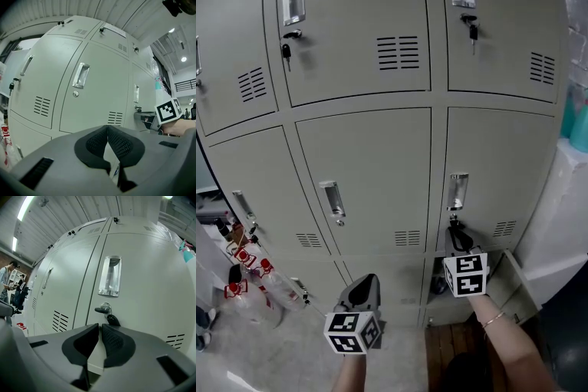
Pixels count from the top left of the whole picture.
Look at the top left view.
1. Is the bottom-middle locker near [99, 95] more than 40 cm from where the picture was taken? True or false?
false
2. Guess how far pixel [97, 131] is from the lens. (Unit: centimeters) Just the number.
8.4
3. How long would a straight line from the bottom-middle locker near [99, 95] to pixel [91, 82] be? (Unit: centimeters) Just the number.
6.2
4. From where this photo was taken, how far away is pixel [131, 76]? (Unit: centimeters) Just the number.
28.1
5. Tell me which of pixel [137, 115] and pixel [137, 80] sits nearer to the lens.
pixel [137, 115]
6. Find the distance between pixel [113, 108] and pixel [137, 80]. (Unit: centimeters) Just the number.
23.4
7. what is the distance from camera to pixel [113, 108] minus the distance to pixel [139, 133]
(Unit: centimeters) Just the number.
17.2
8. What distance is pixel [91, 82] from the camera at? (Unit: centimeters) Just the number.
22.4
